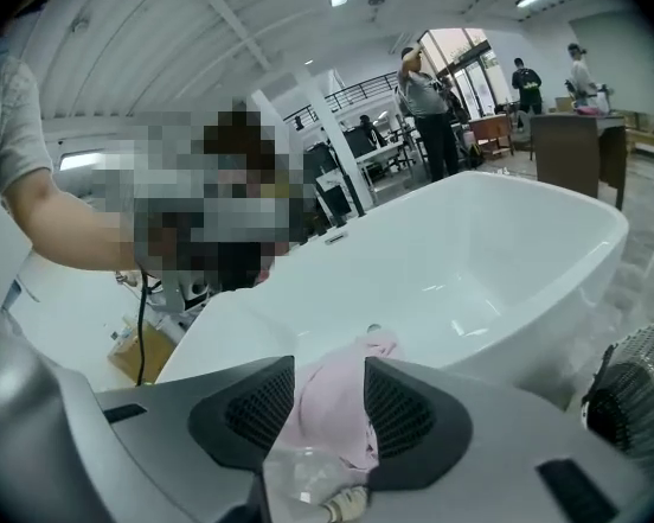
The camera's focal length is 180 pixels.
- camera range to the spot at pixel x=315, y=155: 103.6 inches.
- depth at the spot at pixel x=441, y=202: 28.0 inches.
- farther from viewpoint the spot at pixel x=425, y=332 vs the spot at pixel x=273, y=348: The spot at pixel x=273, y=348.
